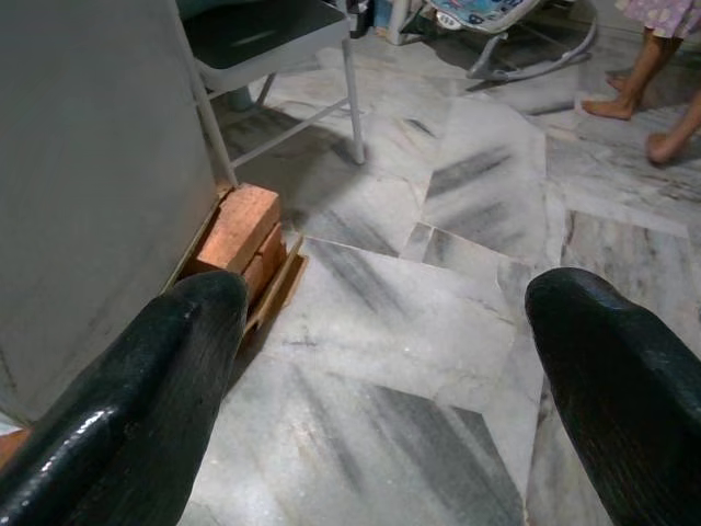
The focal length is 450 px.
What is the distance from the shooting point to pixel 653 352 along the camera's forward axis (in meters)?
0.07

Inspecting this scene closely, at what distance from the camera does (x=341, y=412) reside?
791 mm

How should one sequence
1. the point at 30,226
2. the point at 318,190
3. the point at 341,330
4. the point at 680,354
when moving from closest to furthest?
the point at 680,354 < the point at 30,226 < the point at 341,330 < the point at 318,190

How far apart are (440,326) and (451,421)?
19.2 cm

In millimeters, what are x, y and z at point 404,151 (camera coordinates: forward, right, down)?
(1251, 150, -298)

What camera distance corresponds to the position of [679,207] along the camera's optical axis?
3.884ft

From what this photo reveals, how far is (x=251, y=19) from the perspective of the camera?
2.870 ft

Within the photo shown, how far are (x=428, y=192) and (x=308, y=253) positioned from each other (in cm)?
37.2

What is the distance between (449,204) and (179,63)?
0.73 metres

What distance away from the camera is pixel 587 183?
122.1 cm

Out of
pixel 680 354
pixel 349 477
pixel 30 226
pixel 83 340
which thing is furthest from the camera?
pixel 349 477

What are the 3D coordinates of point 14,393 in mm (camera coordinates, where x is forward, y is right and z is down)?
(433, -332, 135)

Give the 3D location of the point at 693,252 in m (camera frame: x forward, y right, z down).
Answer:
(1.083, 0.841, -0.011)

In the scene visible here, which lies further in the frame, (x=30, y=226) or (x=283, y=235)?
(x=283, y=235)

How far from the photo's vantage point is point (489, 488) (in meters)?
0.74

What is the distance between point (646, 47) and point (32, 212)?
1.62 meters

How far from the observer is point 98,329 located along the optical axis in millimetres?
525

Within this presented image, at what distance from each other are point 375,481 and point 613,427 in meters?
0.74

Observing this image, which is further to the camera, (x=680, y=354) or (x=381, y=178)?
(x=381, y=178)

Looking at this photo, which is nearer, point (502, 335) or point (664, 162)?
point (502, 335)

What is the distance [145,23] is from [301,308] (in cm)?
56.9

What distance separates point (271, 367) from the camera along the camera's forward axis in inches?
32.72

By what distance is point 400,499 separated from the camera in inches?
28.15
